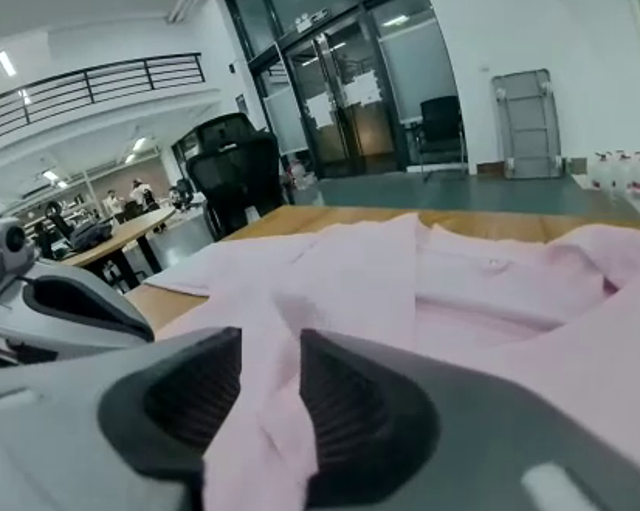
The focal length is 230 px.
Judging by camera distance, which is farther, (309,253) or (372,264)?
(309,253)

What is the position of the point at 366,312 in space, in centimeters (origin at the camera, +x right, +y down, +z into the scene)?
(4.5, 5.5, 23.2)

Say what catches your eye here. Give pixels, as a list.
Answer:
- shirt [258,438]

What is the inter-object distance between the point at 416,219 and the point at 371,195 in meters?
2.792

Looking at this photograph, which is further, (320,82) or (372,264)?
(320,82)

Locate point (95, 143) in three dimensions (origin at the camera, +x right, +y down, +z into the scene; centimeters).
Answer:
(-454.8, -219.3, 303.4)

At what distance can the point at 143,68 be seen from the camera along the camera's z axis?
2.885 m

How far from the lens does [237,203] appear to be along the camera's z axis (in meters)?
1.224

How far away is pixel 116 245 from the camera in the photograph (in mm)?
894

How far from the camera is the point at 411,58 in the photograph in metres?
2.460

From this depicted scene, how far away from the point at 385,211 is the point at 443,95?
3239 millimetres

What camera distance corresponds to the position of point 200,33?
10.750 ft

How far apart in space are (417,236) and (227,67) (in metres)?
5.366

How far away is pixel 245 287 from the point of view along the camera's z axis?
0.309 m

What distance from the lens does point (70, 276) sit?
0.363 ft

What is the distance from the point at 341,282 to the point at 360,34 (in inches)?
153.52

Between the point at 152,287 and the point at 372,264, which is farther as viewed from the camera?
the point at 152,287

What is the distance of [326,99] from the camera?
3.398m
